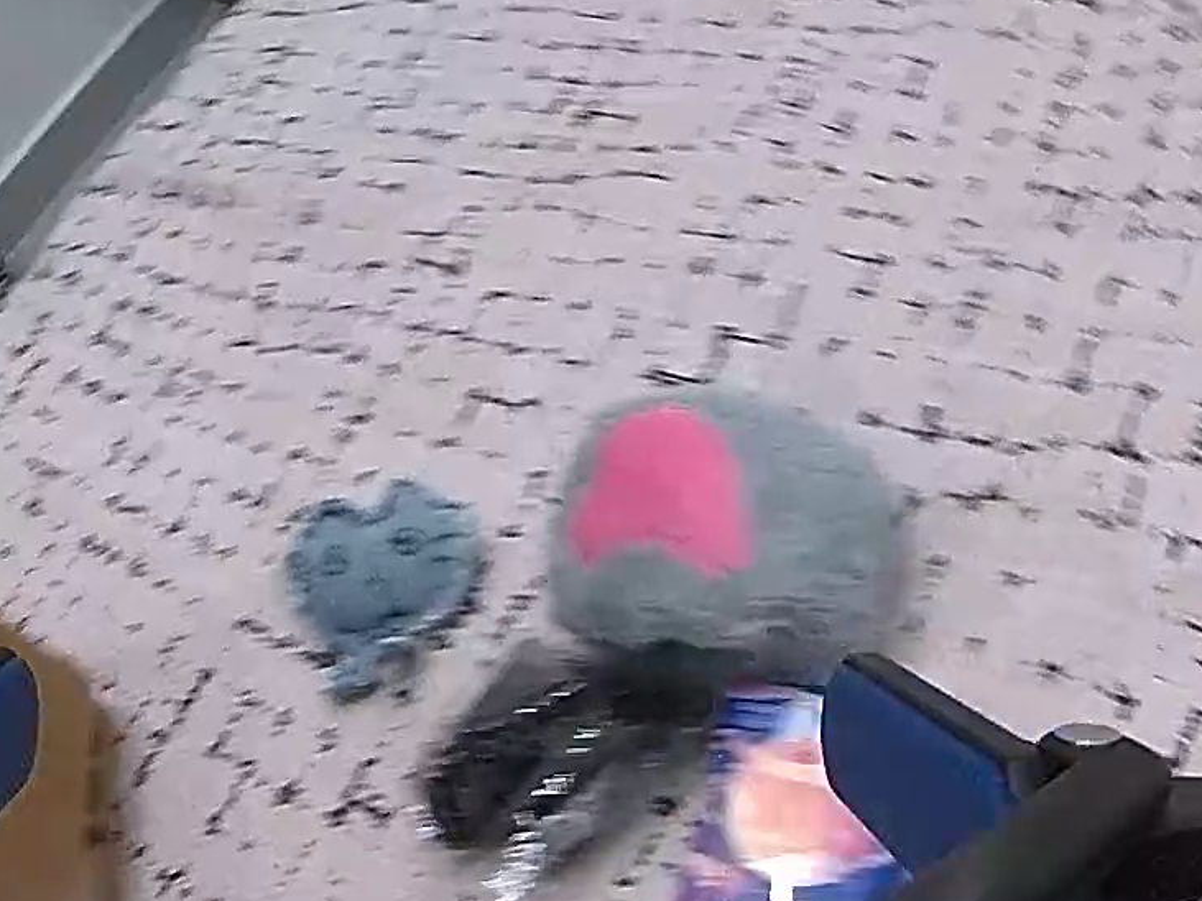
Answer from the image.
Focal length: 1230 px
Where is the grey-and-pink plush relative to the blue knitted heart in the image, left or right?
Right.

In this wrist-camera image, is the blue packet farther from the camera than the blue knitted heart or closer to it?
Closer.

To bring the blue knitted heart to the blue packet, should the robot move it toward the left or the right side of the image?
Right.

